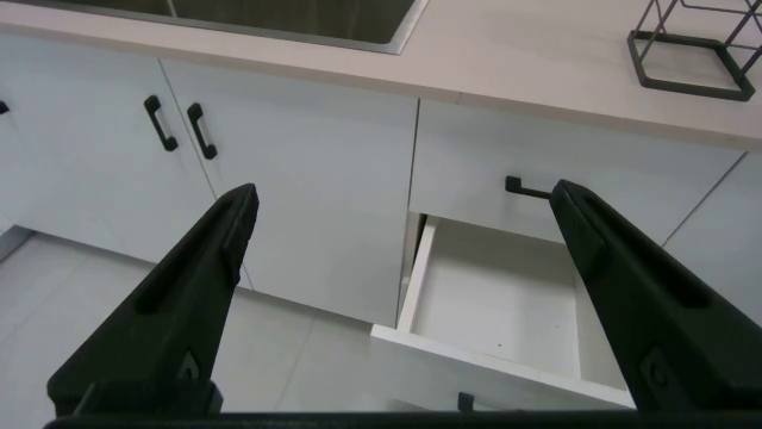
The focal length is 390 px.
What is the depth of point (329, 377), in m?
0.963
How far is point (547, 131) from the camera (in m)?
0.482
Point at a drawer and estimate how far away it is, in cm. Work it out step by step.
Location: (651, 174)
Endpoints: (414, 158), (697, 204)
Size in the image = √((697 - 414)² + (204 - 158)²) = 287 px
Actual size ≈ 37.4 cm
Distance from the camera = focal length × actual size / size in the image = 390 × 37.4 / 287 = 50.8 cm
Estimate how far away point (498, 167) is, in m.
0.540
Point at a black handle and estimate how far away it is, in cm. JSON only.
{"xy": [151, 103], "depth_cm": 61.1}
